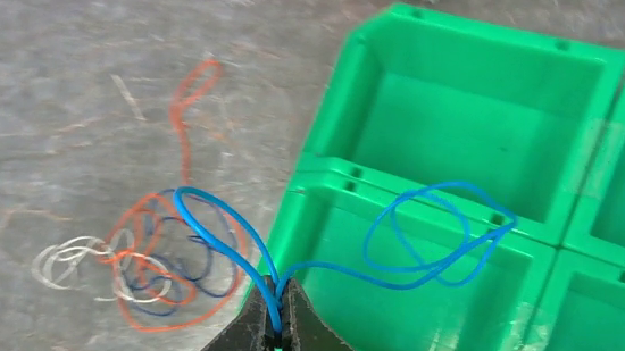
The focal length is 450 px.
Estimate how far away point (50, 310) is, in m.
0.422
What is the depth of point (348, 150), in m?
0.358
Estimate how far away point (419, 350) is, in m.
0.331
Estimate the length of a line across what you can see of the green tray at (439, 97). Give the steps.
Actual size ≈ 17.8 cm
Edges: (333, 74), (593, 149)
Size in the image = sqrt((593 - 333)^2 + (149 - 74)^2) = 271 px
